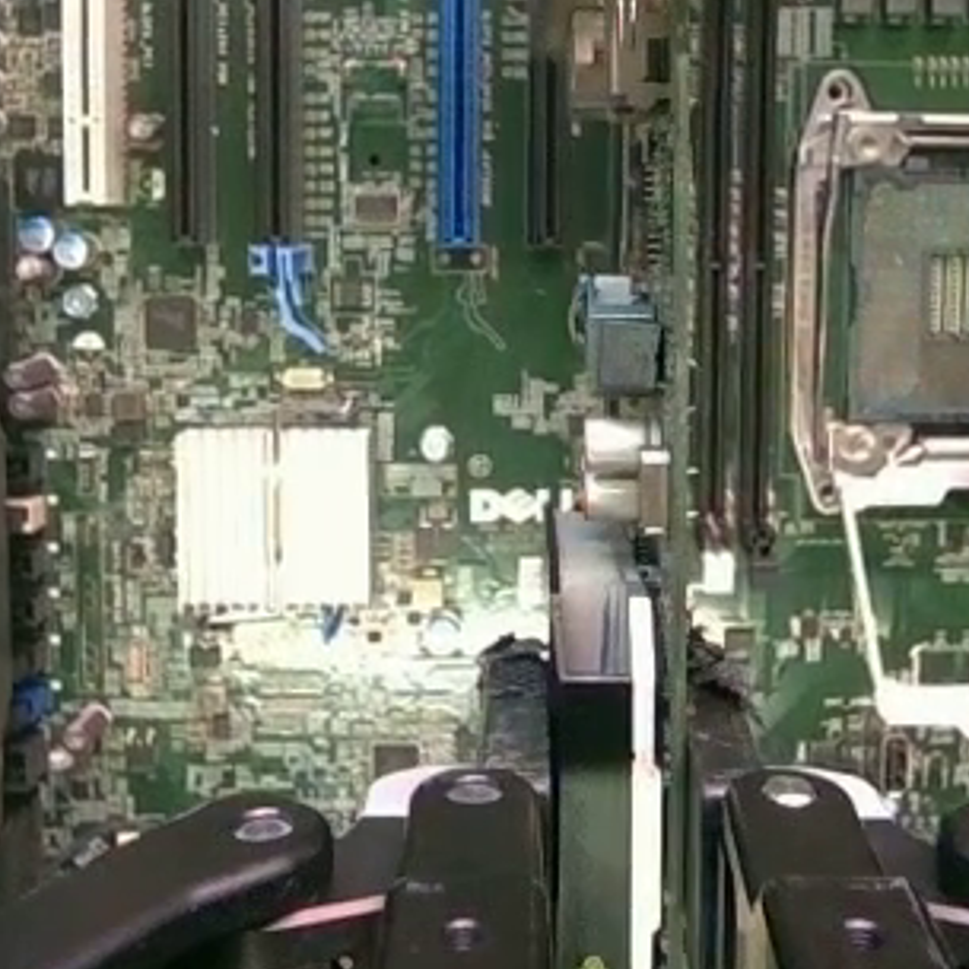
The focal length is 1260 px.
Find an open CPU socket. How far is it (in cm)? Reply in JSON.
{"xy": [961, 297], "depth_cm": 29.1}
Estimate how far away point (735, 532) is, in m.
0.29
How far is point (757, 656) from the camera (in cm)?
29.8
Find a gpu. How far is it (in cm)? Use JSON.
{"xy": [605, 643], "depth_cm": 13.7}
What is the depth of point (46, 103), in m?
0.28
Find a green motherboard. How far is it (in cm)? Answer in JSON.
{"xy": [322, 328], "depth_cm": 29.0}
